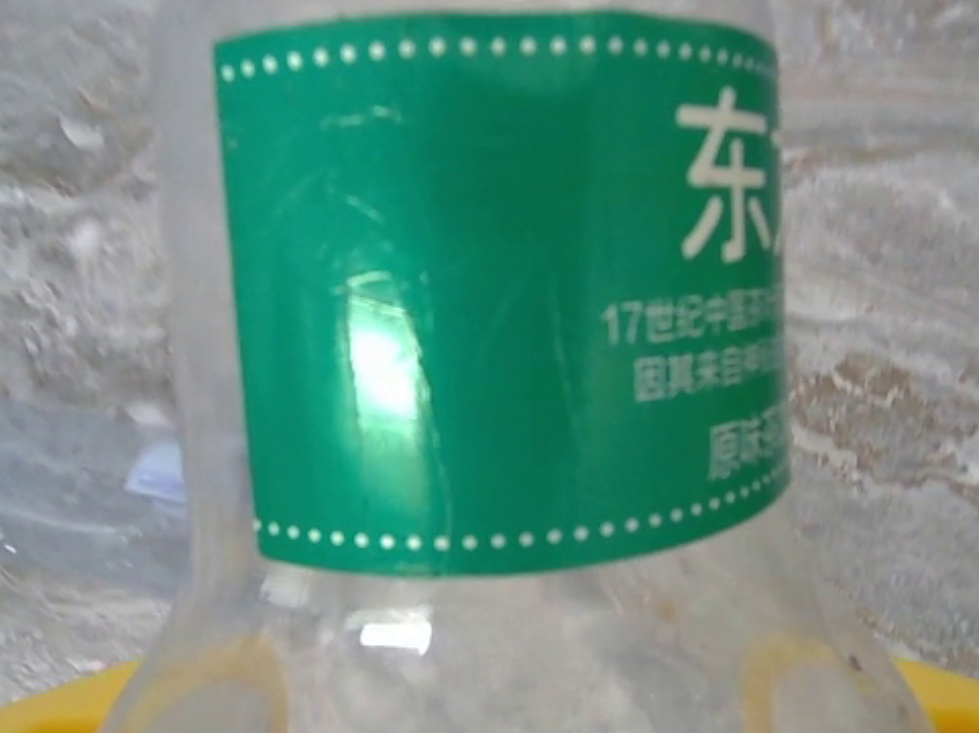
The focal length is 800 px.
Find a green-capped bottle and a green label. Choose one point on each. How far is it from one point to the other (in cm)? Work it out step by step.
Green-capped bottle: at (520, 562), depth ≈ 9.3 cm
Green label: at (505, 220), depth ≈ 8.8 cm
Offset across the image ≈ 3.9 cm
Depth offset = 9.3 - 8.8 = 0.5 cm
Straight-line distance = √(offset across the image² + depth offset²) = √(3.9² + 0.5²) = 3.9 cm
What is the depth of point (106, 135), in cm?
39.4
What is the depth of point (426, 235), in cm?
8.7
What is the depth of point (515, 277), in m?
0.09
